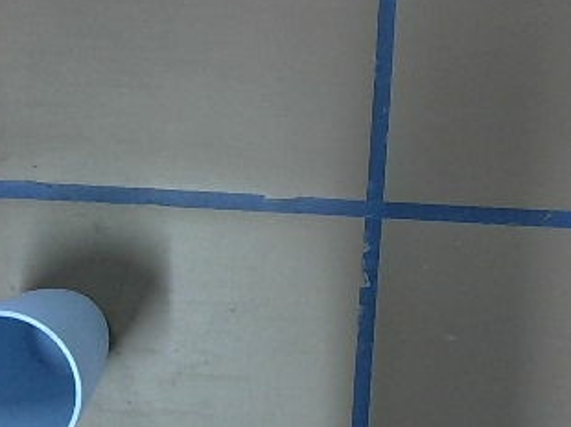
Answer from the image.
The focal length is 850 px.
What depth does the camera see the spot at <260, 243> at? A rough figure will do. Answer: 0.50 m
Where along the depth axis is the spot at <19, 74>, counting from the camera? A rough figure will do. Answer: 0.49 m
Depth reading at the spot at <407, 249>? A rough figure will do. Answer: 0.50 m
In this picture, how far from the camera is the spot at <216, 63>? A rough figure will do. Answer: 0.49 m
